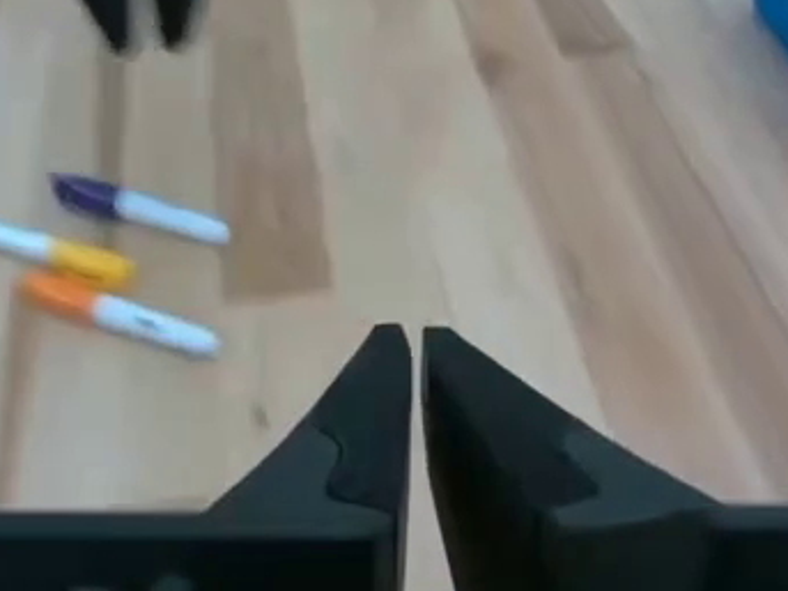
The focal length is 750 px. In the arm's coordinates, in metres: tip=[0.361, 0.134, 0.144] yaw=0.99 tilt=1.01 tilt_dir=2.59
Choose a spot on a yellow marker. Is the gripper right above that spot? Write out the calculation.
Yellow marker: pixel (99, 265)
Where the gripper would land: (399, 584)
Error right in the picture: about -0.116 m
Error up in the picture: about 0.119 m
Picture right, in the arm's axes = (cos(yaw), sin(yaw)) = (cos(0.99), sin(0.99)) = (0.549, 0.836)
Picture up, in the arm's axes = (-sin(yaw), cos(yaw)) = (-0.836, 0.549)
Move = error right * picture right + error up * picture up = -0.116 * (0.549, 0.836) + 0.119 * (-0.836, 0.549) = (-0.163, -0.032) m
New position = tip + move = (0.361, 0.134) + (-0.163, -0.032) = (0.198, 0.102) m
Length of the move = sqrt((-0.163)^2 + (-0.032)^2) = 0.166 m
Lined up (within 0.02 m)? 0.166 >= 0.02, so no
